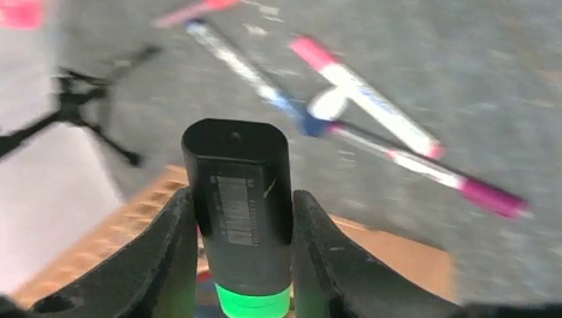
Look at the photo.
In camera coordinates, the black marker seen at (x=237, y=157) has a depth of 12.0 centimetres.
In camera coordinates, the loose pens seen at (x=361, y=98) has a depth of 36.3 centimetres.
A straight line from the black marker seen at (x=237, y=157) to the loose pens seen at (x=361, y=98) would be 25.6 centimetres long.
